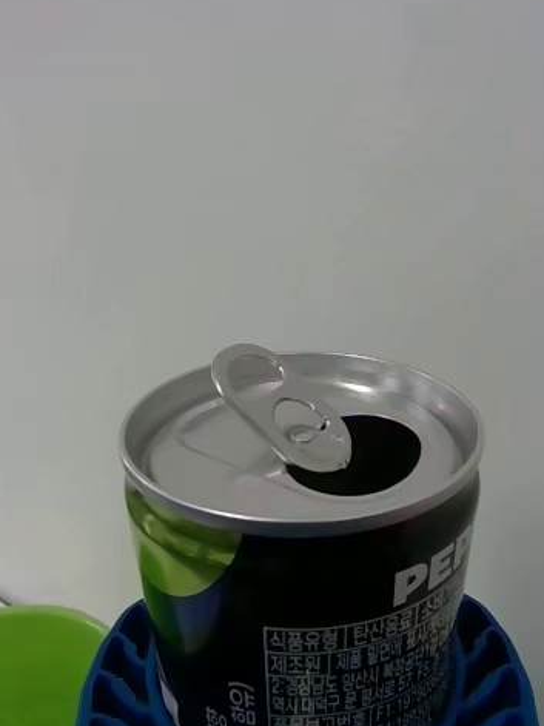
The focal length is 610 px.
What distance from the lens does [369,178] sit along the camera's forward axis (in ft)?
0.67

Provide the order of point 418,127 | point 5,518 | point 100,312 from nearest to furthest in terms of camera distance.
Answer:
1. point 418,127
2. point 100,312
3. point 5,518

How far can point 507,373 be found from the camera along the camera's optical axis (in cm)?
19.7

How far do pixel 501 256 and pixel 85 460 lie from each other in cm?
27.6

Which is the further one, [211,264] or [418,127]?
[211,264]

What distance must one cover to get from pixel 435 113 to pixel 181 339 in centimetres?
14.7

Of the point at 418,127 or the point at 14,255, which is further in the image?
the point at 14,255

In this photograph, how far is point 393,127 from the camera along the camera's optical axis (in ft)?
0.63

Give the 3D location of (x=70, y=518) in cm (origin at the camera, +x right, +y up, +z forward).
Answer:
(-13.7, -10.6, 41.2)

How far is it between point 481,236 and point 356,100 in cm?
5.9

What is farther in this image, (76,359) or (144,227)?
(76,359)

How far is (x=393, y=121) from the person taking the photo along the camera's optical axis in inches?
7.55

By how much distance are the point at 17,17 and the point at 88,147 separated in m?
0.06

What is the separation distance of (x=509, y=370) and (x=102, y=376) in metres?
0.21

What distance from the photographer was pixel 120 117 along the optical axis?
25.4cm

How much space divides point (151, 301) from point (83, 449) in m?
0.13

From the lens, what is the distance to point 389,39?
185 millimetres

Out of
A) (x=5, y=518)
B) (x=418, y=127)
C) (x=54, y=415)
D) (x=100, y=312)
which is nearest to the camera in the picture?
(x=418, y=127)

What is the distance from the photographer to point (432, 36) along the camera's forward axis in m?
0.18

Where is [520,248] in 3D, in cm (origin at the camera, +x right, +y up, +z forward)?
(7.5, 3.5, 18.3)

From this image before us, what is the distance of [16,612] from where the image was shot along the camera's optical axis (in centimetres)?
28.3

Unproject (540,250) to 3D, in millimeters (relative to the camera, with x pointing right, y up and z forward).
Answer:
(80, 34, 179)

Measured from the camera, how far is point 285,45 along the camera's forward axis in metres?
0.20
